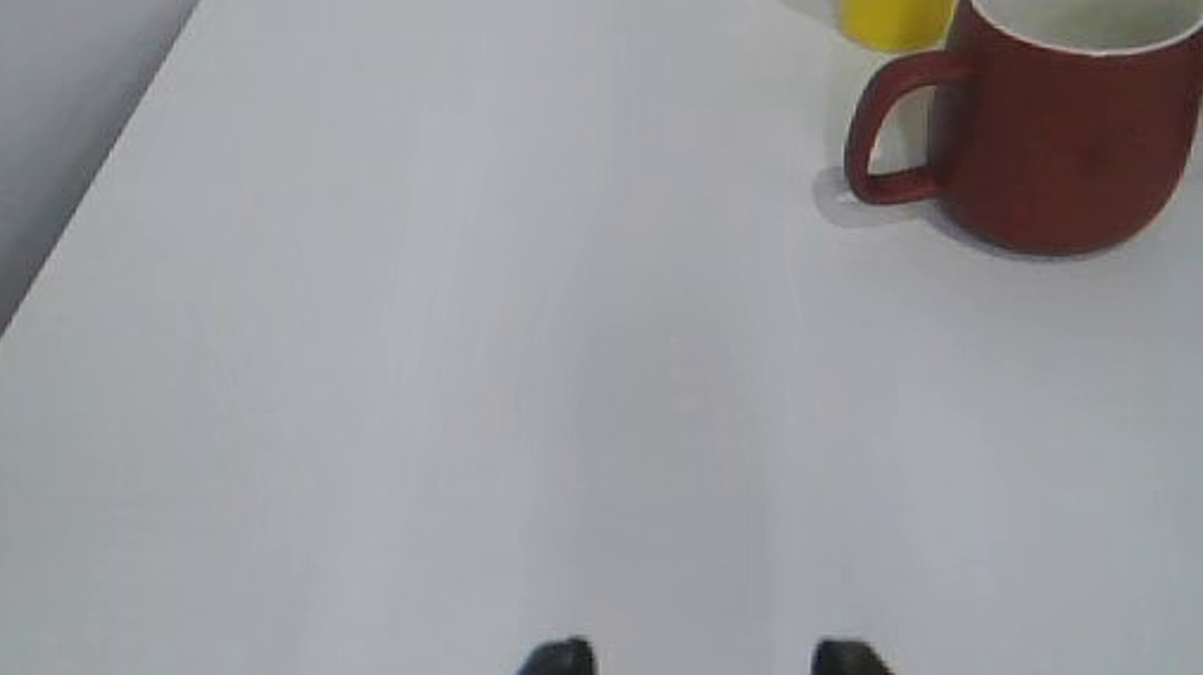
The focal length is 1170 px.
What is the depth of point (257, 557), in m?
0.344
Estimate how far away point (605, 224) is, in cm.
43.8
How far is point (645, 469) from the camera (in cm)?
35.9
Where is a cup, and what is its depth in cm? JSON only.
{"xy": [1068, 72], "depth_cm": 36.6}
